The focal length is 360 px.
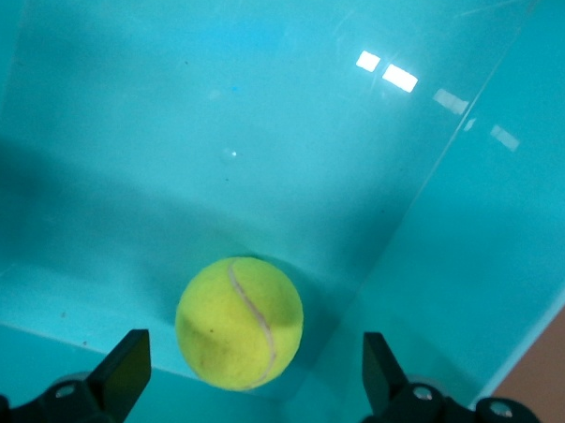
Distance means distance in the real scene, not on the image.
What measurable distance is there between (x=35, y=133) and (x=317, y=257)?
160 millimetres

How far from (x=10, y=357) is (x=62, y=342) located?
0.03 m

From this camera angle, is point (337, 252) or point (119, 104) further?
point (337, 252)

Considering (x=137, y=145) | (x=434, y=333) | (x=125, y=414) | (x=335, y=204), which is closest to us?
(x=125, y=414)

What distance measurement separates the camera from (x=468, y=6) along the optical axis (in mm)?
170

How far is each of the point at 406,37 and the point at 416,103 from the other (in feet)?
0.11

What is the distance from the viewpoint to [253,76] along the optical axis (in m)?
0.17

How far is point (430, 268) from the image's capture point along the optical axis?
0.18 m

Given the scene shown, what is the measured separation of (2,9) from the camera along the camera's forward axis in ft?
0.48

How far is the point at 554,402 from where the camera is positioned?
276 mm

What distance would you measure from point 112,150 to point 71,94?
31 mm

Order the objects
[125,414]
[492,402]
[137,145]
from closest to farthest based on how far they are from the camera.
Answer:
[492,402] < [125,414] < [137,145]

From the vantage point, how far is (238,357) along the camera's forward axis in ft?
0.55

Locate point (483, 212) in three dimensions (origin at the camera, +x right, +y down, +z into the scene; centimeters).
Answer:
(8.9, 0.1, 15.9)

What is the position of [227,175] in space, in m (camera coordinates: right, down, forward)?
(-0.029, -0.019, 0.191)

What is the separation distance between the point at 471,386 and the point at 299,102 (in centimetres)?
14.3

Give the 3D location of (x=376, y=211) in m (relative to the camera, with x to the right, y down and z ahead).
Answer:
(0.053, 0.000, 0.206)

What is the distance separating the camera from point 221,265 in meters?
0.18

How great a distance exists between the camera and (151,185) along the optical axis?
0.19m

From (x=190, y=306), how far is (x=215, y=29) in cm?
13.0

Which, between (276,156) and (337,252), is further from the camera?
(337,252)

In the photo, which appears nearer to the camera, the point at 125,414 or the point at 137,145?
the point at 125,414

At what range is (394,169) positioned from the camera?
0.20m
